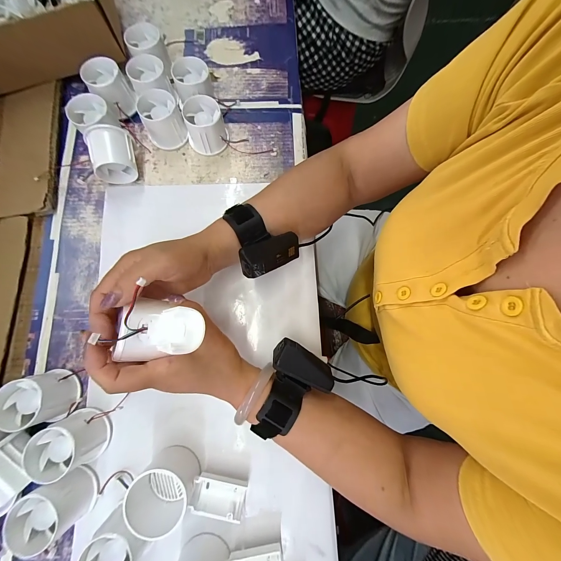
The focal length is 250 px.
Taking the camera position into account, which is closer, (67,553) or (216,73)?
(67,553)

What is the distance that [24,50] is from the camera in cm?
32.7

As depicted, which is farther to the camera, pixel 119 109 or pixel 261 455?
pixel 119 109

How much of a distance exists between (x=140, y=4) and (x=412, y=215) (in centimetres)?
59.3

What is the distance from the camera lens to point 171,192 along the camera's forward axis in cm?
35.6

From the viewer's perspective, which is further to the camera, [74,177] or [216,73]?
[216,73]

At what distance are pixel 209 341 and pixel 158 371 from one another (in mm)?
49

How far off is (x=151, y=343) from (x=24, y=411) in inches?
7.40

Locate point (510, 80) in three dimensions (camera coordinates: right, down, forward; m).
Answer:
(0.149, -0.130, 0.164)

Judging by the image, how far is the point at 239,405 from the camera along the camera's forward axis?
0.801 feet

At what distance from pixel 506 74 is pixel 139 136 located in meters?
0.420

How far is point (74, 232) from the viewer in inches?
13.26

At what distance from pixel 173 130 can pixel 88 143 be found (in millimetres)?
106

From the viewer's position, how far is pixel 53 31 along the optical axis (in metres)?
0.318

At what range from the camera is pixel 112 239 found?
1.102 ft

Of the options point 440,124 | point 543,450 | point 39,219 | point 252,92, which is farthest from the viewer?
point 252,92

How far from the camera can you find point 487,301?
0.176 m

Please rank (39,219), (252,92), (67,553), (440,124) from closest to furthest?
1. (440,124)
2. (67,553)
3. (39,219)
4. (252,92)

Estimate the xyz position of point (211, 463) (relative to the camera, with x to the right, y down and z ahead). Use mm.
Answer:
(-81, 216, 284)

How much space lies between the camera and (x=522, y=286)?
0.158 m

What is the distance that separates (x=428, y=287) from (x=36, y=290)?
0.469 meters

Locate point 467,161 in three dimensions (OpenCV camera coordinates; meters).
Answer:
(0.141, -0.090, 0.189)

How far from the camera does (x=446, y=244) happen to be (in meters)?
0.207
